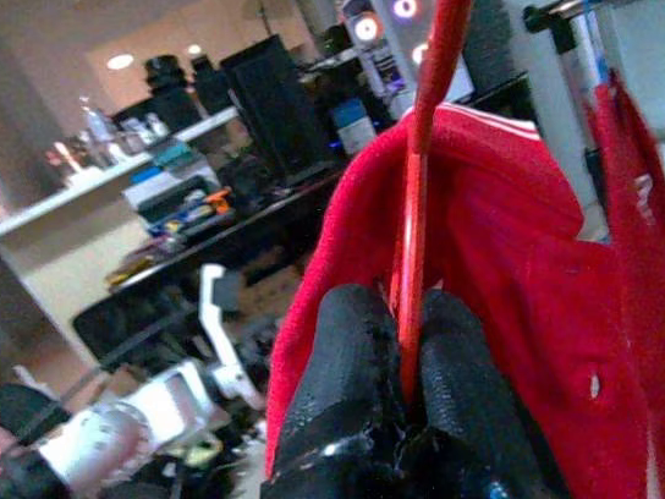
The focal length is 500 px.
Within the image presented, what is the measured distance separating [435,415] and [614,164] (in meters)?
0.500

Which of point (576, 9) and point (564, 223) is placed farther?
point (576, 9)

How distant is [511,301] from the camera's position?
0.414ft

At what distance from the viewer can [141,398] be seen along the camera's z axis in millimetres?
407

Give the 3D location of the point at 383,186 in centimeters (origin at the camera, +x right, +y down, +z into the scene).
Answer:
(1.1, -1.4, 11.2)

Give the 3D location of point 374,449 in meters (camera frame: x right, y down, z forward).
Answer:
(0.005, 0.024, 0.058)

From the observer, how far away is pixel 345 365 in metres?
0.065

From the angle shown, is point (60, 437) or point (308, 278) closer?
point (308, 278)

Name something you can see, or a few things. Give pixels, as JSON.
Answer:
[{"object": "wire", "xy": [421, 215]}]

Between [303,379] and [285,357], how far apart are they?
5.0 centimetres

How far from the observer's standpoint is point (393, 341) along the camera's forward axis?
71 millimetres

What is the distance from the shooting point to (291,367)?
0.115 meters

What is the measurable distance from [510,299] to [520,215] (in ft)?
0.071

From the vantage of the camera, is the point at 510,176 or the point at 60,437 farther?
the point at 60,437

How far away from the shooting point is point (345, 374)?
0.209 ft

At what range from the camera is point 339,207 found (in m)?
0.111

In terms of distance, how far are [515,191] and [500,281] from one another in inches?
0.93

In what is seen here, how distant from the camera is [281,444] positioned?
0.061 meters
